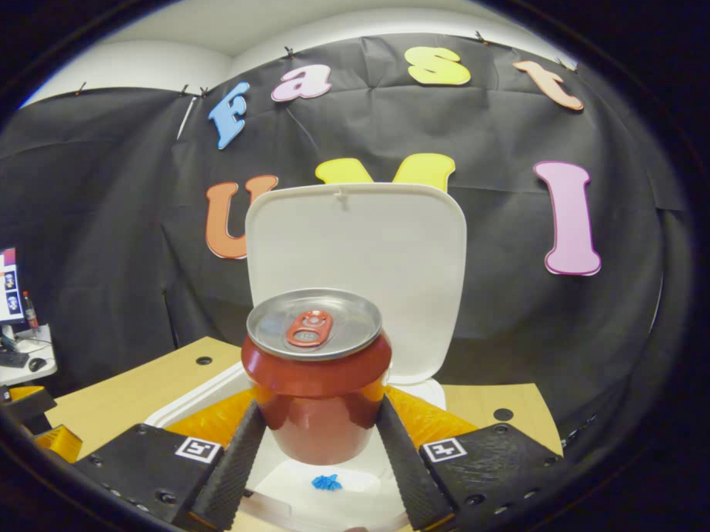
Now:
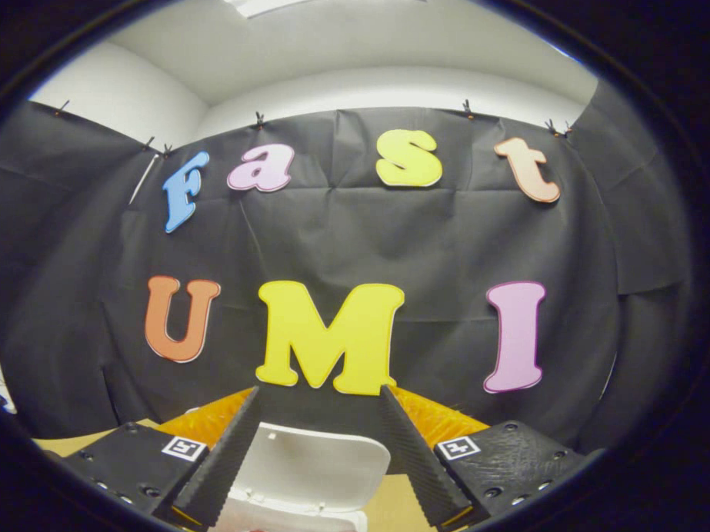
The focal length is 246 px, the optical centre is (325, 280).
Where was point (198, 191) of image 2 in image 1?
[244, 110]
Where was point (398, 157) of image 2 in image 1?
[428, 65]
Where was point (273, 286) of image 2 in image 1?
[329, 165]
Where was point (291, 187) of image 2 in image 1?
[333, 91]
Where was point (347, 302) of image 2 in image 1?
[401, 169]
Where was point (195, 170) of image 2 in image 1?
[237, 96]
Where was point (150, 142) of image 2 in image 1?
[185, 89]
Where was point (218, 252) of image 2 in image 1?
[274, 151]
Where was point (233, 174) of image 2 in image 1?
[276, 91]
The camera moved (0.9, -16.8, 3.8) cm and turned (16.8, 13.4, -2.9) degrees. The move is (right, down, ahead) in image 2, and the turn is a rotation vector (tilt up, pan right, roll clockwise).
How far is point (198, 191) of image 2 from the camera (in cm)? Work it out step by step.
Same point in image 1: (244, 110)
Lens distortion: too large to triangulate
Depth ≈ 72.8 cm
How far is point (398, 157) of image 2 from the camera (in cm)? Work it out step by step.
Same point in image 1: (428, 65)
Lens distortion: too large to triangulate
Depth ≈ 58.4 cm
